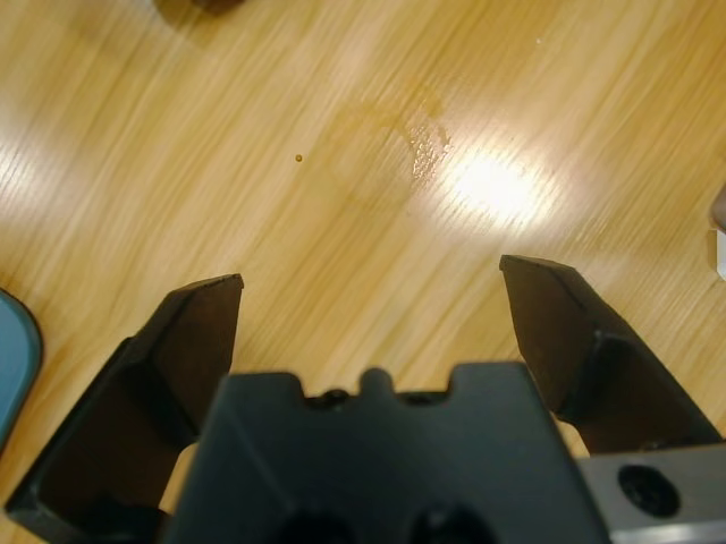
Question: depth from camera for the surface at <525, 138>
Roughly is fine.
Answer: ~19 cm.

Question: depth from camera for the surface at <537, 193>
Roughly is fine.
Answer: ~19 cm.

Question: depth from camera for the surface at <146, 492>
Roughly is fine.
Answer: ~7 cm.

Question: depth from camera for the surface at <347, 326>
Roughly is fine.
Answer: ~20 cm.

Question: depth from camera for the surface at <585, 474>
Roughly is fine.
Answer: ~5 cm.

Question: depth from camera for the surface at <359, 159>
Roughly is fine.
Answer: ~19 cm.

